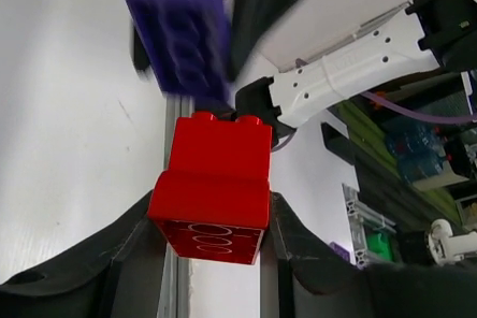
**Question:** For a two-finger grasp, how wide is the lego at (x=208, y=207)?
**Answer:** 3.1 centimeters

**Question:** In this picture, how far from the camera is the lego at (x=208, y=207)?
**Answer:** 11.4 centimeters

